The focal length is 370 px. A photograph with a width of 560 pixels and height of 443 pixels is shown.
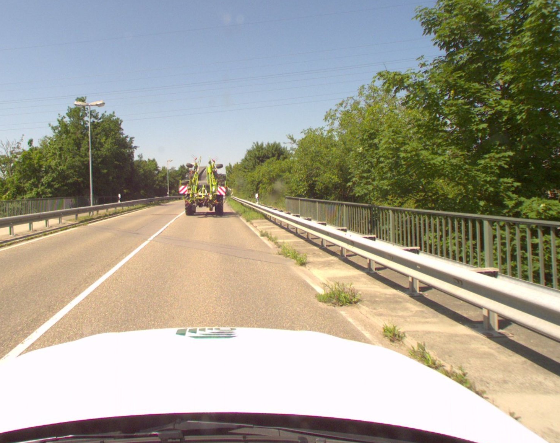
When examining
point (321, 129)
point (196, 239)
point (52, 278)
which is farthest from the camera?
point (321, 129)

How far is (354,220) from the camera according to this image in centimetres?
1001

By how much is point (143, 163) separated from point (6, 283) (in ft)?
195

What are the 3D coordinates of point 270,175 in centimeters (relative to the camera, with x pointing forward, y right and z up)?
(3463, -110, 421)

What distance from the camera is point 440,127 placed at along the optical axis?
8.43 metres

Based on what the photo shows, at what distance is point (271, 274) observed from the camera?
6752mm

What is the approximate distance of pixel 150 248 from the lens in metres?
9.29

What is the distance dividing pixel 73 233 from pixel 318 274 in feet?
31.6

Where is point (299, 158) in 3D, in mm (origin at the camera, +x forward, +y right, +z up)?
(16232, 723, 2651)

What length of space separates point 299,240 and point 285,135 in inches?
311

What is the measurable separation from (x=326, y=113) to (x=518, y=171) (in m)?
13.6

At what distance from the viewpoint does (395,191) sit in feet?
28.2

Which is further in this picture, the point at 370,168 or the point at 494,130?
the point at 370,168

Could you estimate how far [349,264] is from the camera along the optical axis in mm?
7463

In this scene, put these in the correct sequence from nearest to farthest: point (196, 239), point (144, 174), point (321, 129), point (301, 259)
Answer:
point (301, 259), point (196, 239), point (321, 129), point (144, 174)

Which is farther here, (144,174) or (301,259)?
(144,174)

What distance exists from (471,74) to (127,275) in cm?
753

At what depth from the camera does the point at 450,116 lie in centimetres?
801

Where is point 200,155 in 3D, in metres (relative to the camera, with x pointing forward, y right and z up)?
(20.17, -4.52, 3.64)

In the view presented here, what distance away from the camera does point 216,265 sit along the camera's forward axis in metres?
7.53

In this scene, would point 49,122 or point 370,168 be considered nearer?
point 370,168

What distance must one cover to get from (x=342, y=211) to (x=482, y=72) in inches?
175

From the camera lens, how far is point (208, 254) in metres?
8.71
